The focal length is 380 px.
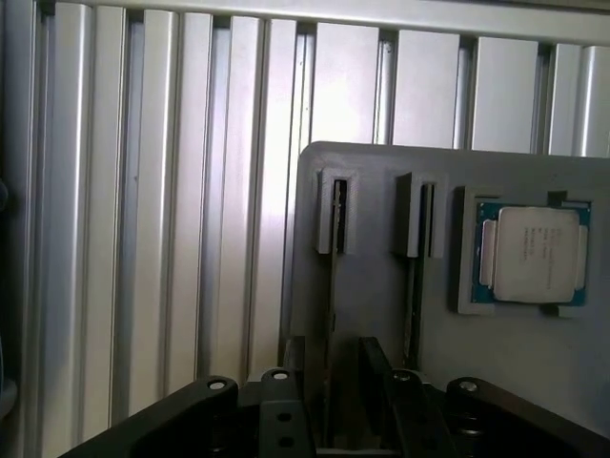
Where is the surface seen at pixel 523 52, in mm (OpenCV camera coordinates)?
(109, -89, 184)

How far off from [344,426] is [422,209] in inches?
4.17

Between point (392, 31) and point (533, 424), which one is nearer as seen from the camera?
point (533, 424)

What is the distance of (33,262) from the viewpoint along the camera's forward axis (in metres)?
0.177

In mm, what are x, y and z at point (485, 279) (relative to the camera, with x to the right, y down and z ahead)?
(81, 20, 166)

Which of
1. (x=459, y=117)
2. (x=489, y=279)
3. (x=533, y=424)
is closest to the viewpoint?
(x=533, y=424)

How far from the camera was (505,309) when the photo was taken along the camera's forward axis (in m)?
0.179

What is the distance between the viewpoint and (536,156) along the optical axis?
178mm

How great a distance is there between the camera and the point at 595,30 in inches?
7.30

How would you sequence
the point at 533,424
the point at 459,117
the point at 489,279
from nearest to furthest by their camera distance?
the point at 533,424 < the point at 489,279 < the point at 459,117

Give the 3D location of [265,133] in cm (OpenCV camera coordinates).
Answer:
(-1.9, -4.8, 18.0)

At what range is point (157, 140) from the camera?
178 millimetres

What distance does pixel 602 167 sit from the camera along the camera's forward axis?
0.180 meters

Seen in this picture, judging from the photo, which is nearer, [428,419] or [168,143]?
[428,419]

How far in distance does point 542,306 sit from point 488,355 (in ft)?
0.116

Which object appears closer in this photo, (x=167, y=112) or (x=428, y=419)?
(x=428, y=419)

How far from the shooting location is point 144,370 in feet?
0.594

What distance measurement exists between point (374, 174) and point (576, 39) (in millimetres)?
124

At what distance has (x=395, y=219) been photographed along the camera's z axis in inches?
6.82

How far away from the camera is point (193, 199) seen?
0.180 meters

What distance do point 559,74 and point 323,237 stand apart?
0.148 m

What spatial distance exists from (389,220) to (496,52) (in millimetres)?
101

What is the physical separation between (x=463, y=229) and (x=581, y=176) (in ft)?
0.226
